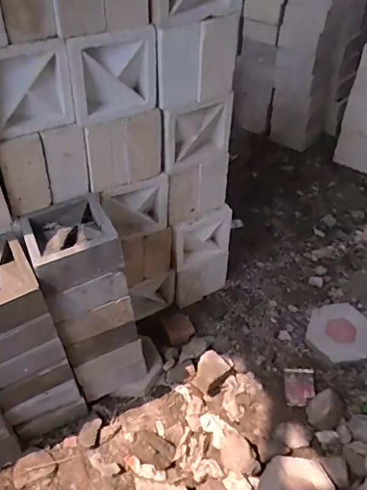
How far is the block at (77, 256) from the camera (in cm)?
109.4
